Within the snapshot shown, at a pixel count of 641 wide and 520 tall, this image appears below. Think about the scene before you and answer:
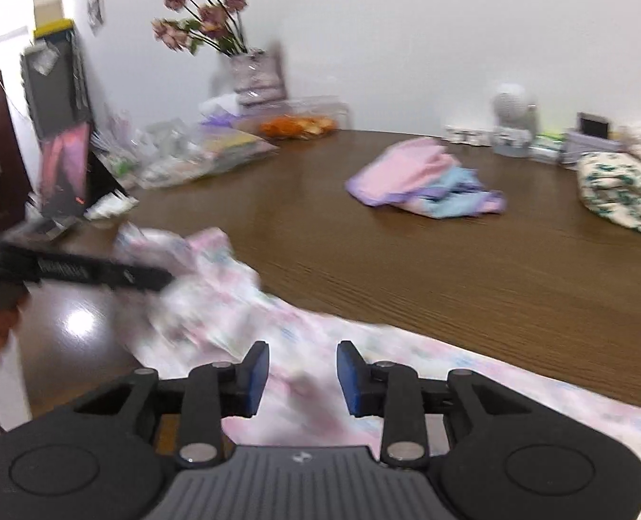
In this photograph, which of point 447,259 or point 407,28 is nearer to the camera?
point 447,259

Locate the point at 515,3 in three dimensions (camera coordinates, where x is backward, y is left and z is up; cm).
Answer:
(-43.9, -35.9, 46.4)

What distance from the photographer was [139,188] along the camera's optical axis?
2.176 feet

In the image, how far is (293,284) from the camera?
0.975ft

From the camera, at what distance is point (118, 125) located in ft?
6.608

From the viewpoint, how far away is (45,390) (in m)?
0.208

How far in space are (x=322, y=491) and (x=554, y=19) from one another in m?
0.714

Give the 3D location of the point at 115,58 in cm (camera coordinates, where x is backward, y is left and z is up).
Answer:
(-167.2, 126.0, 127.2)

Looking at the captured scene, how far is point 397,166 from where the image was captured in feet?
1.416

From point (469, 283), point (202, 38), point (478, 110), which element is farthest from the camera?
point (202, 38)

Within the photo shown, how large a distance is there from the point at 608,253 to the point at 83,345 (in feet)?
1.660

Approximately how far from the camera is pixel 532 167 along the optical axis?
0.489 meters

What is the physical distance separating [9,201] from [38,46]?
207.7 centimetres

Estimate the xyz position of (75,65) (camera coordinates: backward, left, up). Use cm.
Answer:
(-215.1, 208.6, 169.6)

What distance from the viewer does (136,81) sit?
5.220ft

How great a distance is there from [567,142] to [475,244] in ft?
1.175

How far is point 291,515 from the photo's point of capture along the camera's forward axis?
0.040 meters

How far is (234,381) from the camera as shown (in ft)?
0.309

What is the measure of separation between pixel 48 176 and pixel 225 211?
1.774ft

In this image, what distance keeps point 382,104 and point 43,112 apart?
116.94 inches

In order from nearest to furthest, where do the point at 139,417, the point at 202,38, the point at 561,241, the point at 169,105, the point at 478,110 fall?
1. the point at 139,417
2. the point at 561,241
3. the point at 478,110
4. the point at 202,38
5. the point at 169,105

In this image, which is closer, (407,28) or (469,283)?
(469,283)

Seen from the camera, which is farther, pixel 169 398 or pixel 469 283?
pixel 469 283
